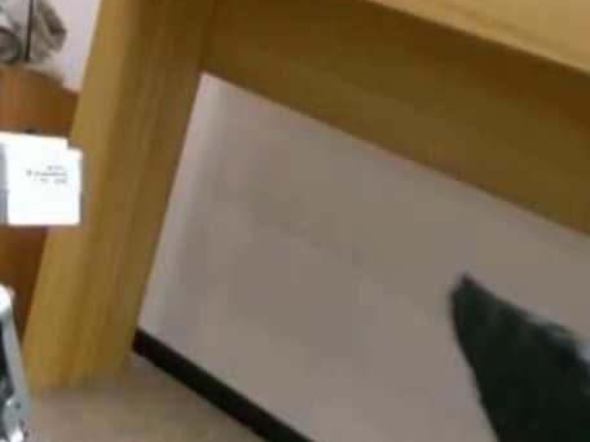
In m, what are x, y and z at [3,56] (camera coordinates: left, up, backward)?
(0.563, 0.245, -1.171)

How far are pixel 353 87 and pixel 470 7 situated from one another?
0.406m

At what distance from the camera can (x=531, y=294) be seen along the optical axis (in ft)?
4.478

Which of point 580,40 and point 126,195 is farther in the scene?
point 126,195

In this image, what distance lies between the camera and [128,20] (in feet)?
3.850

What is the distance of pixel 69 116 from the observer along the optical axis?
1.343m

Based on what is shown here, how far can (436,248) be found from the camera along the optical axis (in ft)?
4.732

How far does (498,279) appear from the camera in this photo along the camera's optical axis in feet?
4.499

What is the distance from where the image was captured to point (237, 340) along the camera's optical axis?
5.100ft

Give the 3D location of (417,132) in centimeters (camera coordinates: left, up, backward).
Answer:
(-23.5, 12.9, -136.6)

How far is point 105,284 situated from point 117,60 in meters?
0.369

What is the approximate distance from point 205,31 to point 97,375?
637mm

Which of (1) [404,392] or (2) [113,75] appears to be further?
(1) [404,392]

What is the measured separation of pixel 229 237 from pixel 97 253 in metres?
0.386

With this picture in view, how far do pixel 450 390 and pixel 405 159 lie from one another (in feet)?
1.268

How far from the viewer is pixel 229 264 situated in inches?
61.60

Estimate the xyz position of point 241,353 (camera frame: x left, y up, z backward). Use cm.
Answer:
(13.4, -24.5, -155.2)

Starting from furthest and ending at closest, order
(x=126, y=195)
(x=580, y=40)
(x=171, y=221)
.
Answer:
(x=171, y=221), (x=126, y=195), (x=580, y=40)

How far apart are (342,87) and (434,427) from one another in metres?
0.584

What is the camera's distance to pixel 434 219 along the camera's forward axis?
144.5 centimetres

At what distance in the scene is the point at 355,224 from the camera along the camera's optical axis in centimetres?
148.7

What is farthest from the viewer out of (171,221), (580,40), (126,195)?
(171,221)

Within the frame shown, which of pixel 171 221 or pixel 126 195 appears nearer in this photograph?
pixel 126 195
